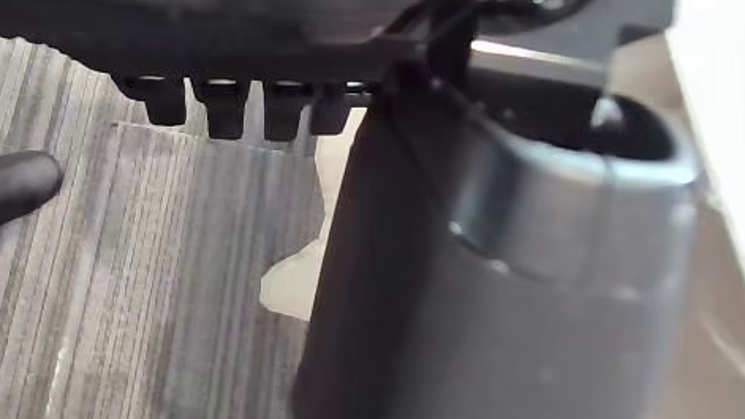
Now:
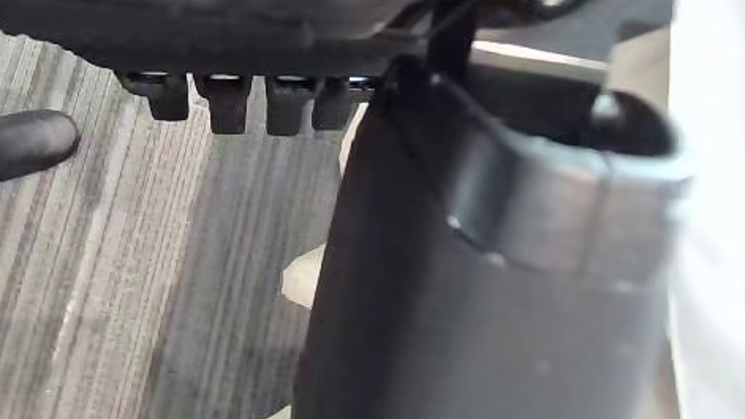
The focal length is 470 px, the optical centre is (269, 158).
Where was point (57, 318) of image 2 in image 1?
[48, 368]
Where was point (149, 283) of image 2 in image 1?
[143, 322]
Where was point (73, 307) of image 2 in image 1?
[64, 354]
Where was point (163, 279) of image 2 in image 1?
[158, 316]
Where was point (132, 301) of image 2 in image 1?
[126, 343]
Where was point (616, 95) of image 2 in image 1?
on the gripper
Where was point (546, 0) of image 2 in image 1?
moved
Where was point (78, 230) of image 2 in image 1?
[65, 271]
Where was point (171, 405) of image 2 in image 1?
out of view
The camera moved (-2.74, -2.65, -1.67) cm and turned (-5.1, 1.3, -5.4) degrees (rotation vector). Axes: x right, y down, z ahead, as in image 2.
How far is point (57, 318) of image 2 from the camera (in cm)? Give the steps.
Match in image 1: (48, 368)
Lens distortion: small
With the camera's turn undone = (48, 368) rotated by (5.1, -1.3, 5.4) degrees = (26, 300)
Disparity in x = 26 - 57 = -31 px
Pixels from centre = 26 - 269 = -243 px
Depth = (focal length · move right - pixels from centre · move ahead) / disparity = (470 · (-2.74) - (-243) · (-1.67)) / (-31) = (-1287.8 - 405.81) / (-31) = -1693.61 / (-31) = 54.6 cm
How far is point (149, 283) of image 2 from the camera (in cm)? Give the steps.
Match in image 1: (143, 322)
Lens distortion: small
With the camera's turn undone = (143, 322) rotated by (5.1, -1.3, 5.4) degrees = (122, 265)
Disparity in x = 122 - 149 = -27 px
Pixels from centre = 122 - 269 = -147 px
Depth = (focal length · move right - pixels from centre · move ahead) / disparity = (470 · (-2.74) - (-147) · (-1.67)) / (-27) = (-1287.8 - 245.49) / (-27) = -1533.29 / (-27) = 56.8 cm
